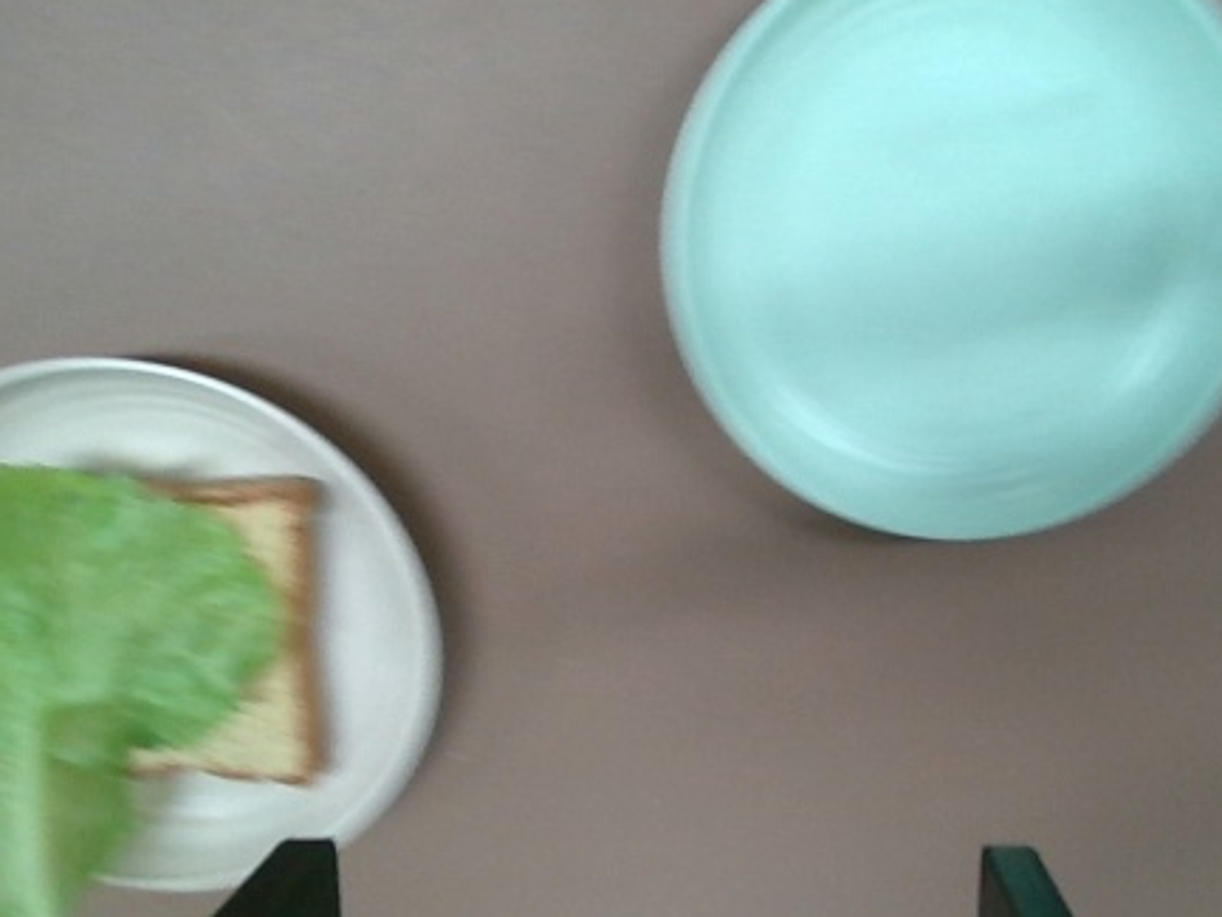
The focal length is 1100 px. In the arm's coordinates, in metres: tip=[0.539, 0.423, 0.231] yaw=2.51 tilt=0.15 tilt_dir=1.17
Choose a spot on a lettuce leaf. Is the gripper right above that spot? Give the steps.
Lettuce leaf: pixel (100, 616)
Where the gripper would land: (683, 473)
Error right in the image: about -0.188 m
Error up in the image: about -0.031 m
Image right, in the arm's axes = (cos(yaw), sin(yaw)) = (cos(2.51), sin(2.51)) = (-0.807, 0.590)
Image up, in the arm's axes = (-sin(yaw), cos(yaw)) = (-0.590, -0.807)
Move = error right * image right + error up * image up = -0.188 * (-0.807, 0.590) + (-0.031) * (-0.590, -0.807) = (0.170, -0.086) m
Target = tip + move = (0.539, 0.423) + (0.170, -0.086) = (0.709, 0.337) m
Length of the move = sqrt(0.170^2 + (-0.086)^2) = 0.191 m
Lined up (within 0.02 m)? 0.191 >= 0.02, so no
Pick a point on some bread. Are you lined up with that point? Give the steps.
Bread: pixel (275, 737)
Where the gripper would land: (683, 473)
Error right in the image: about -0.149 m
Error up in the image: about -0.089 m
Image right, in the arm's axes = (cos(yaw), sin(yaw)) = (cos(2.51), sin(2.51)) = (-0.807, 0.590)
Image up, in the arm's axes = (-sin(yaw), cos(yaw)) = (-0.590, -0.807)
Move = error right * image right + error up * image up = -0.149 * (-0.807, 0.590) + (-0.089) * (-0.590, -0.807) = (0.173, -0.016) m
Target = tip + move = (0.539, 0.423) + (0.173, -0.016) = (0.712, 0.407) m
Length of the move = sqrt(0.173^2 + (-0.016)^2) = 0.174 m
Lined up (within 0.02 m)? 0.174 >= 0.02, so no
